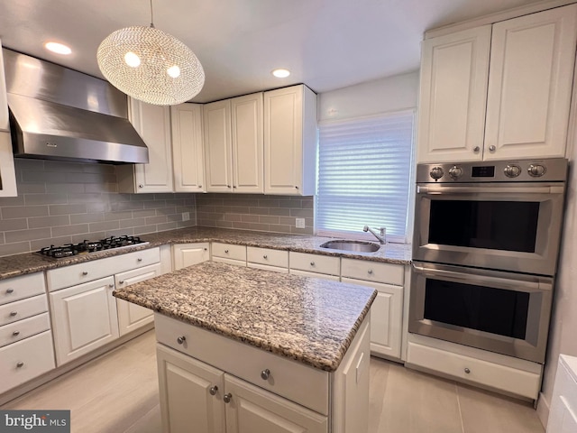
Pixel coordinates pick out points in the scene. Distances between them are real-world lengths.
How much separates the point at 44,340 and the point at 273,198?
7.36 ft

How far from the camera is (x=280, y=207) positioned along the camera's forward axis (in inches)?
121

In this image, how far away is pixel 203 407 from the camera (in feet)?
3.70

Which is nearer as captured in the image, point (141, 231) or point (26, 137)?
point (26, 137)

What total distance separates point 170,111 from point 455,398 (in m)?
3.49

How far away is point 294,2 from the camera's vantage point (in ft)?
4.58

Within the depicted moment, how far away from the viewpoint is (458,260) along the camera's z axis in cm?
171

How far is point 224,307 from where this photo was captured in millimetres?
1111

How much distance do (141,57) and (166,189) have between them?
77.6 inches

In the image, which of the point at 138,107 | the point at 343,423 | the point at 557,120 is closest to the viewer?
the point at 343,423

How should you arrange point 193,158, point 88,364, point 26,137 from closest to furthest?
1. point 26,137
2. point 88,364
3. point 193,158

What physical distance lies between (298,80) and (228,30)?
0.93m

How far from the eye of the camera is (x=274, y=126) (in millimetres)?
2639

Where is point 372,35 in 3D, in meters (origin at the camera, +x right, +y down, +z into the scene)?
(0.54, -1.17, 1.71)

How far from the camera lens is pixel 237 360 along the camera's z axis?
100 centimetres

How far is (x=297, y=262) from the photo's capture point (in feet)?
7.88

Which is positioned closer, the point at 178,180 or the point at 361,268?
the point at 361,268

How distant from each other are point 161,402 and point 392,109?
8.88 feet

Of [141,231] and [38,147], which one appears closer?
[38,147]

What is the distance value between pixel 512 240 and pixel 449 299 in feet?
1.72

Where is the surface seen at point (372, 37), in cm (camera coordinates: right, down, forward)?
(55, -117, 173)

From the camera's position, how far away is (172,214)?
3.33 metres

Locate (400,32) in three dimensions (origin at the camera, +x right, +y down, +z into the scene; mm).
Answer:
(716, -1170, 1691)
